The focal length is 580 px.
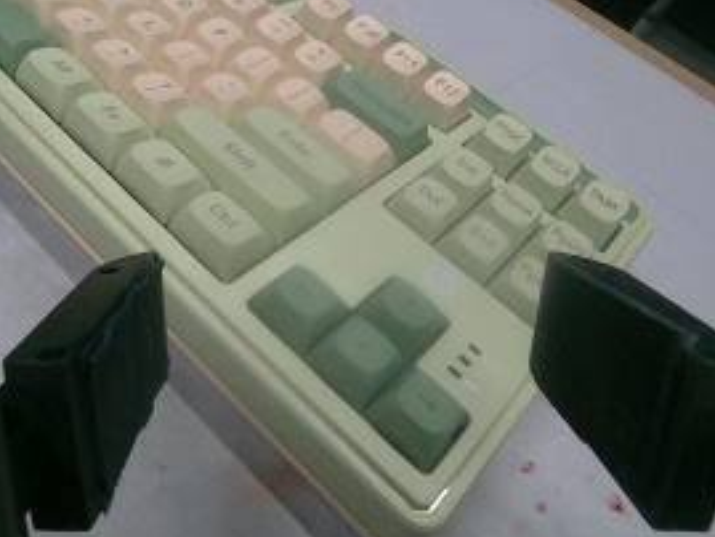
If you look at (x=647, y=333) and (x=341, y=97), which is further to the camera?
(x=341, y=97)

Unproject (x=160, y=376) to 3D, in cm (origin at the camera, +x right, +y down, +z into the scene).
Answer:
(-3.3, 1.8, 9.3)

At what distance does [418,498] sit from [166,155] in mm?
106

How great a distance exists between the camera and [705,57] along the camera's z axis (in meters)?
1.46

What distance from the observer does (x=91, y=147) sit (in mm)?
153

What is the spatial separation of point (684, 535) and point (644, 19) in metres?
1.61

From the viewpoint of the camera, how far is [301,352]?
0.14 meters

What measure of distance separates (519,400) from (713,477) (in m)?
0.07

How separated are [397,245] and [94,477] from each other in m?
0.11

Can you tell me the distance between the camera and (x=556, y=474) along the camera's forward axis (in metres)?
0.17

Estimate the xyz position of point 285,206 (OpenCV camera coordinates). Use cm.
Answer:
(-2.0, -1.7, 15.4)

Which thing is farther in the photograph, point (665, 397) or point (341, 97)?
point (341, 97)

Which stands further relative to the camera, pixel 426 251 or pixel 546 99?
pixel 546 99

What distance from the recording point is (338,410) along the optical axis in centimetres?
13.1

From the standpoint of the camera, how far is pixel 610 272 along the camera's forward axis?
0.305ft

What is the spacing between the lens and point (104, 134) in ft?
0.49

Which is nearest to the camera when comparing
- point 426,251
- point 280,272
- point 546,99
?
point 280,272

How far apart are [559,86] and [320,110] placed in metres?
0.20

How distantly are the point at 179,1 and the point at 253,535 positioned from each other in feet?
0.57

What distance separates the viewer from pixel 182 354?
14.9 centimetres

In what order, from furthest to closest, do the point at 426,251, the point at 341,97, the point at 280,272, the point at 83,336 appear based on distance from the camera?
the point at 341,97
the point at 426,251
the point at 280,272
the point at 83,336

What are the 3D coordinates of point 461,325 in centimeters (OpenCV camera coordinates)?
(2.7, 1.5, 15.7)

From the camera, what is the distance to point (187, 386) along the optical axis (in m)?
0.14
